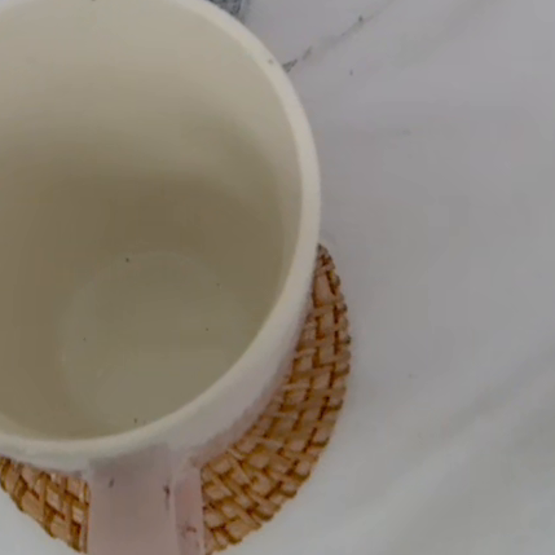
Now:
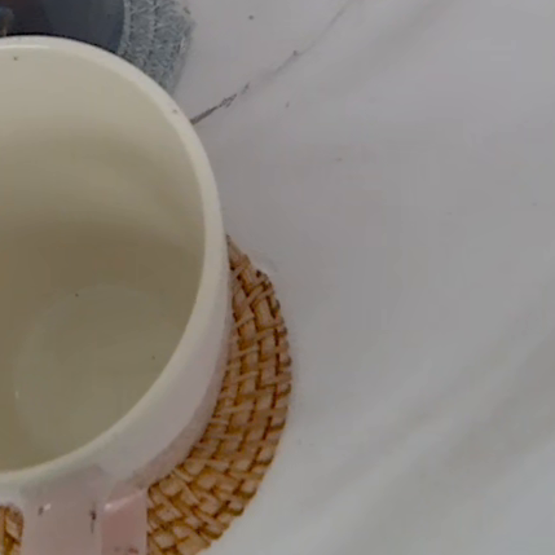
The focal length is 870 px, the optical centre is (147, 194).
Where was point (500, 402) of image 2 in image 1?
out of view
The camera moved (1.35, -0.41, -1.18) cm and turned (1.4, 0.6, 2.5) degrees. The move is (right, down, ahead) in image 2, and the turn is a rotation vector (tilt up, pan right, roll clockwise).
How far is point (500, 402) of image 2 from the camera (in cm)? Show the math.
In image 1: out of view, so can't triangulate
Depth ≈ 23.5 cm
